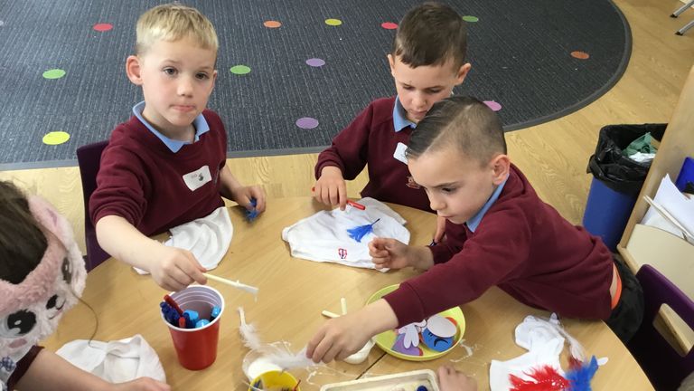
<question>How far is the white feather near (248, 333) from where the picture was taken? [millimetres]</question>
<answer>I'd estimate 1363 mm.</answer>
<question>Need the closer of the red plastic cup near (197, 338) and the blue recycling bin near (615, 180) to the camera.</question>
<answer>The red plastic cup, it seems.</answer>
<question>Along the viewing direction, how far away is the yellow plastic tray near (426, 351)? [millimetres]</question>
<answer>I'd say 1374 mm.</answer>
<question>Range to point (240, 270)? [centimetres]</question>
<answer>The camera is 149.2 cm from point (240, 270).</answer>
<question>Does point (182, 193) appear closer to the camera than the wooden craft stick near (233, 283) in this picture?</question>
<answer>No</answer>
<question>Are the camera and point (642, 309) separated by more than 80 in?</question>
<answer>No</answer>
